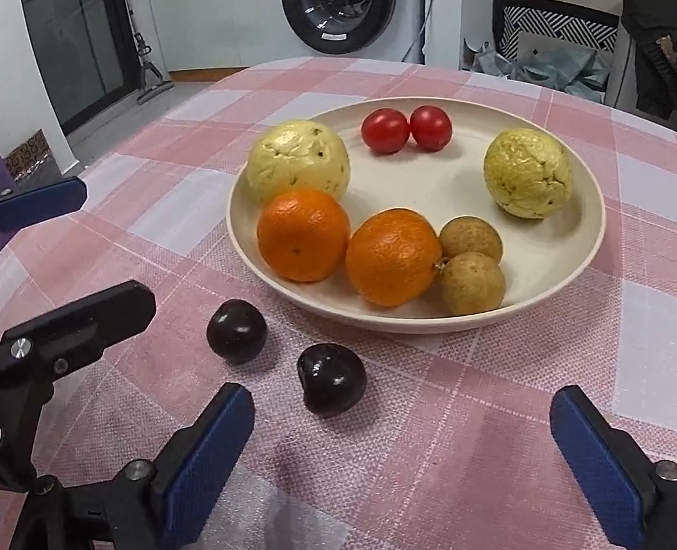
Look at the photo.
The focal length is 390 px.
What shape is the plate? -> The plate is round.
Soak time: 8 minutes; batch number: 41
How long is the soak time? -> The soak time is 8 minutes.
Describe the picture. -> A plate of assorted fruit sits on a pink and white checked tablecloth, with two dark round fruits in front of it and black and blue gripper fingers at the edges.
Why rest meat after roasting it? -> Resting helps the meat keep its juices when it is cut.
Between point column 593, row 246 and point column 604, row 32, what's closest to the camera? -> point column 593, row 246
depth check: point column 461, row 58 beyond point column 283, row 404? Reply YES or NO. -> YES
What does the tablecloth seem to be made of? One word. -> Fabric
